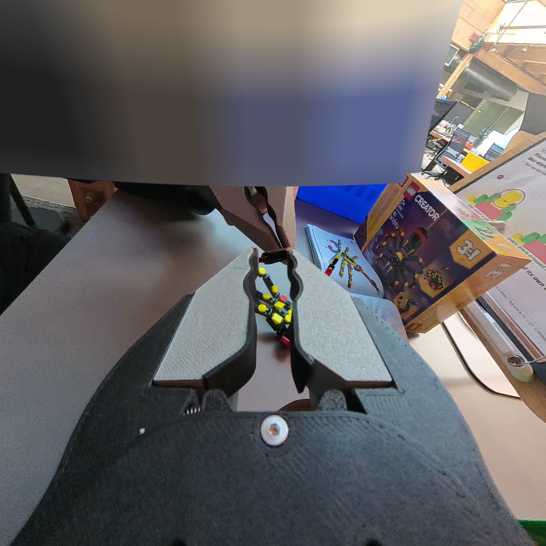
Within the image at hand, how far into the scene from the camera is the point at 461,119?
15.673 feet

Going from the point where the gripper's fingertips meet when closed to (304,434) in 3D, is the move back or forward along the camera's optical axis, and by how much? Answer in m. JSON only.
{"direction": "back", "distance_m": 0.104}

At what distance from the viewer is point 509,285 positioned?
0.872ft

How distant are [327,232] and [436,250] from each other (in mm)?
177

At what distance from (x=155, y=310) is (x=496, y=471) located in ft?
1.167

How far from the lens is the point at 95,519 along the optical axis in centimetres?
3.8

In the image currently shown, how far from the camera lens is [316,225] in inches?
16.39

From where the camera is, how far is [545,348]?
0.740ft

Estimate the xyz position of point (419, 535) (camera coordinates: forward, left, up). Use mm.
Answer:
(37, -24, -43)

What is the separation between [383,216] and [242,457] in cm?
37.9

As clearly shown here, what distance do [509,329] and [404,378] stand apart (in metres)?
0.285

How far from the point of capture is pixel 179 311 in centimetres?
8.6

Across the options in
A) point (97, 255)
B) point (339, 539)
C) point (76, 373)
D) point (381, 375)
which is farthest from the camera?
point (97, 255)

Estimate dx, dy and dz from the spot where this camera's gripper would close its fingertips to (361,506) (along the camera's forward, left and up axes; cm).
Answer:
(-11.3, -1.6, -5.5)

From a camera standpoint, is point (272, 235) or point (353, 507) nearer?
point (353, 507)

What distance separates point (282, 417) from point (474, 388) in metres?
0.352

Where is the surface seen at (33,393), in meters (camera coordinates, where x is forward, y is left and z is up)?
(0.145, 0.152, -0.076)

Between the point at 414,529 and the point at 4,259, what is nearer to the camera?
the point at 414,529

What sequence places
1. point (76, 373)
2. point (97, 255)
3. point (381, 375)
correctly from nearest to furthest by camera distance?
1. point (381, 375)
2. point (76, 373)
3. point (97, 255)

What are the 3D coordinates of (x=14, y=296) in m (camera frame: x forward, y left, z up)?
(0.321, 0.362, -0.032)

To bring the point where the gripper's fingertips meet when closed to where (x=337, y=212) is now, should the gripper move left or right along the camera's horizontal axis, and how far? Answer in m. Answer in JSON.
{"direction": "right", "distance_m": 0.133}

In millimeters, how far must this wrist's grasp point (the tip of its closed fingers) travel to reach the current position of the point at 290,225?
27

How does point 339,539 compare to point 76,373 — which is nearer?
point 339,539

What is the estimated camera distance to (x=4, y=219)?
44.4cm

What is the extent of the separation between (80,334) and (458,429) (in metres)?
0.227

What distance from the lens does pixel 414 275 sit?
286mm

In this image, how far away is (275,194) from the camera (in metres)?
0.165
